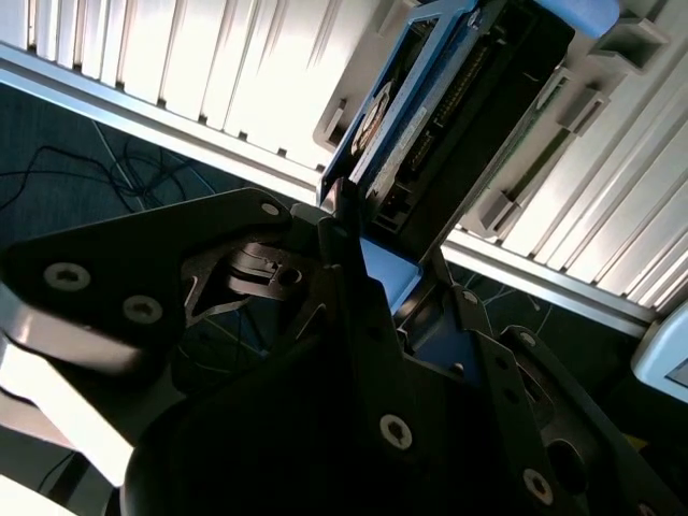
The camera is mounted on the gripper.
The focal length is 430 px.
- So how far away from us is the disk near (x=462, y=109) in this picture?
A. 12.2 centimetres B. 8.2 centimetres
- A
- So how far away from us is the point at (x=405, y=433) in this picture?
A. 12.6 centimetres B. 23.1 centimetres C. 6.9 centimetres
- C
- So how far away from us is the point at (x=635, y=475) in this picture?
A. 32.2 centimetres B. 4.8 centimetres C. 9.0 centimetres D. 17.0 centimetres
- C
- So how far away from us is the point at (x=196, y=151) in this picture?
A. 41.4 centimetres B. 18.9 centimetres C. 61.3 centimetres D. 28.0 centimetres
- A
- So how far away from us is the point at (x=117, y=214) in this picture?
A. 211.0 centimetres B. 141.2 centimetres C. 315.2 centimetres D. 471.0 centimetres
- B
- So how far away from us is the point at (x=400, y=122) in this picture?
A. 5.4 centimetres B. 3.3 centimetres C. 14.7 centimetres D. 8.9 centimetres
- C
